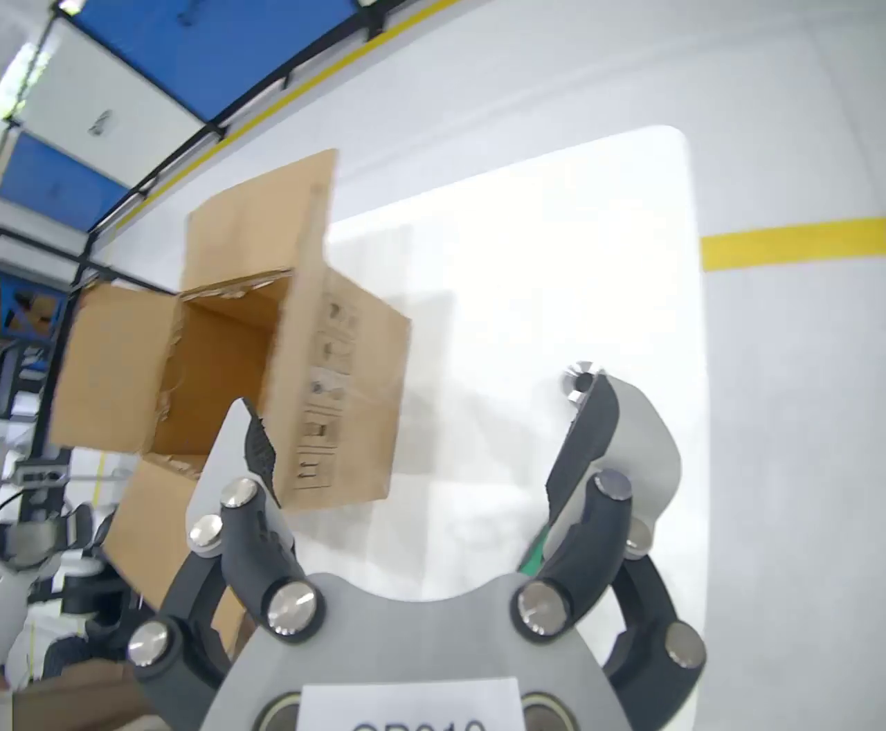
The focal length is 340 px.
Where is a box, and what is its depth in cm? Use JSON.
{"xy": [263, 323], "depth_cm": 56.8}
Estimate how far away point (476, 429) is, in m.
0.38
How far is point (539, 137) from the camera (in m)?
1.17
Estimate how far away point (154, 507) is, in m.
0.36
